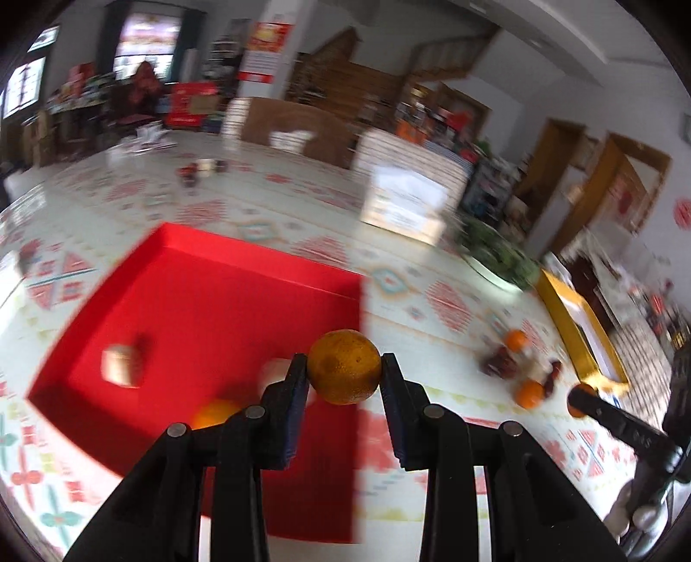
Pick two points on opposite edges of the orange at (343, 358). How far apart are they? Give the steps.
Physical span: about 3.2 cm
Edges: (340, 329), (348, 403)
Apparent span = sqrt((348 - 340)^2 + (403 - 329)^2) = 74 px
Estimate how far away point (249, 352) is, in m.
0.200
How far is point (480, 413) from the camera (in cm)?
22.4
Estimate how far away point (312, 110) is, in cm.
74.5
